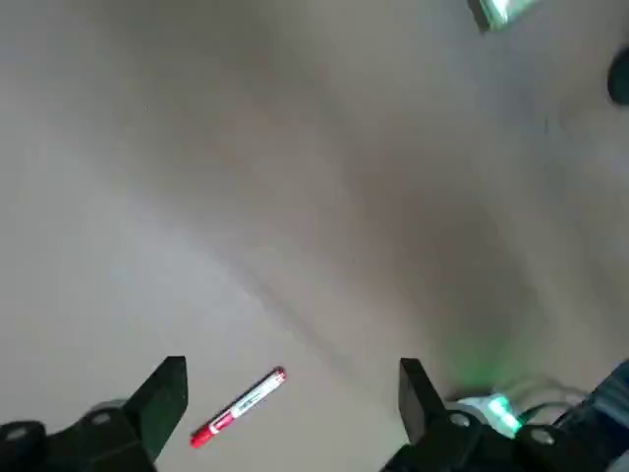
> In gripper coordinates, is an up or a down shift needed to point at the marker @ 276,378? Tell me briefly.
Go down.
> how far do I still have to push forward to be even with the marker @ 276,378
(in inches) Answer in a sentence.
Moving straight along its axis, the tool tip reaches the level of the marker @ 276,378 after 12.3 in.
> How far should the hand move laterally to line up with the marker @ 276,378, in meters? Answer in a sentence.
Taken left-right from the claw, the marker @ 276,378 is located 0.048 m to the left.
